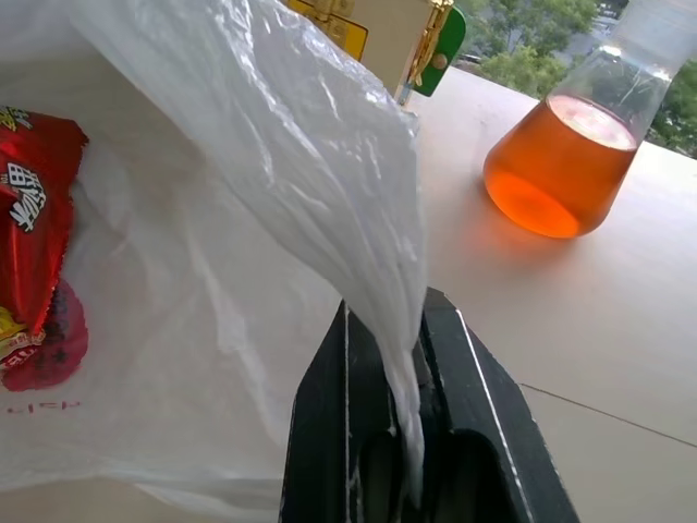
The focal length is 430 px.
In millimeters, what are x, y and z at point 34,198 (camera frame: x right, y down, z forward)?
(-123, -26, 168)

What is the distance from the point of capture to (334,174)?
0.072 m

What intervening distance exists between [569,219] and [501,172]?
5.5cm

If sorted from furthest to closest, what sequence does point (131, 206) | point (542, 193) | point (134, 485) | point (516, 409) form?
1. point (542, 193)
2. point (131, 206)
3. point (134, 485)
4. point (516, 409)

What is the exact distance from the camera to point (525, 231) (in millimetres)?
313

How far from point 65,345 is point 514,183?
0.900 feet

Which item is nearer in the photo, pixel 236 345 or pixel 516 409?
pixel 516 409

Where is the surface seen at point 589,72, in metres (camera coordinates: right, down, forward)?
(0.150, -0.117, 0.259)

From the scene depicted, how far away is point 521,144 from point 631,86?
67 mm

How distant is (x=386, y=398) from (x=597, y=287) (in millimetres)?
289

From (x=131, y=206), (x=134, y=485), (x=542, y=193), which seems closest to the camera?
(x=134, y=485)

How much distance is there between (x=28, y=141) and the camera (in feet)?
0.566

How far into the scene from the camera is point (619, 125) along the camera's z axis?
10.23 inches

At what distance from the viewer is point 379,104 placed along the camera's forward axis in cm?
8.4

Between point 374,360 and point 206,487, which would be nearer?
point 374,360

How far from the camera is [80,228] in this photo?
192 mm

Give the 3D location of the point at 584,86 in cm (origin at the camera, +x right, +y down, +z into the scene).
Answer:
(14.8, -10.9, 26.2)

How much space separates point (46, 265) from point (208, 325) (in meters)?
0.068

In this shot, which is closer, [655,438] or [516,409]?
[516,409]

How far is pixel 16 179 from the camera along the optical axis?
16.3 centimetres

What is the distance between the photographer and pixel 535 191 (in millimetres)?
287

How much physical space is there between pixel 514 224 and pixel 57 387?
290 mm

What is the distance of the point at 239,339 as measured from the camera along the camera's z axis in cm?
16.9
